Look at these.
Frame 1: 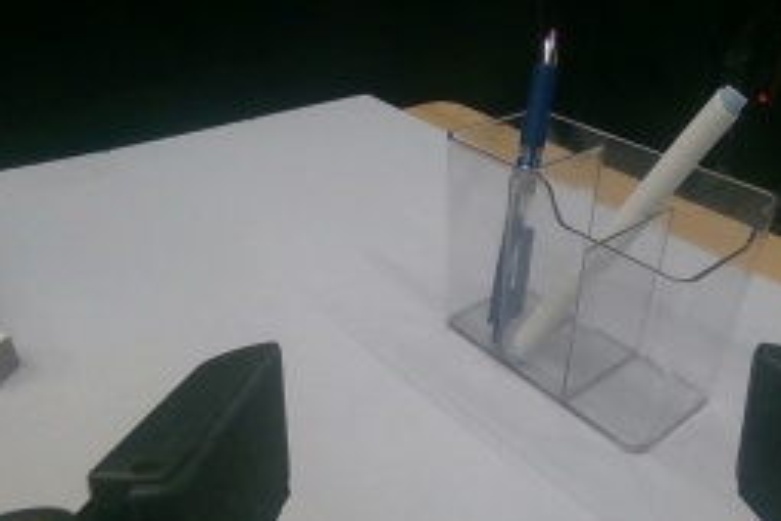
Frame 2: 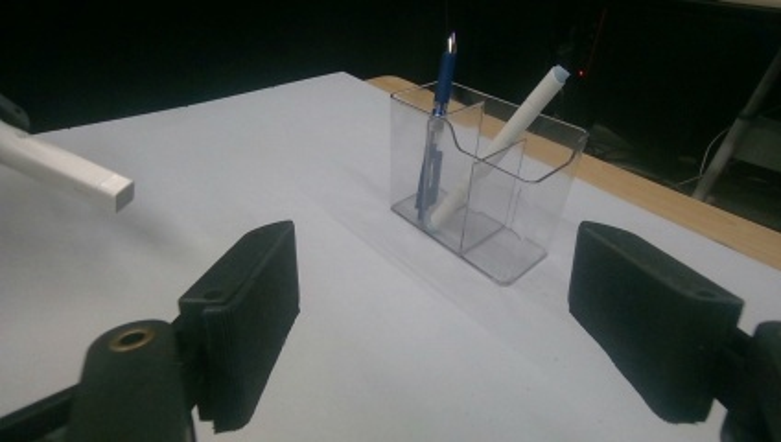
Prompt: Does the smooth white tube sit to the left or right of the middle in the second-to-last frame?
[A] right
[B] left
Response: A

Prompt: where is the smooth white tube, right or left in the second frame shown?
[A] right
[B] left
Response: B

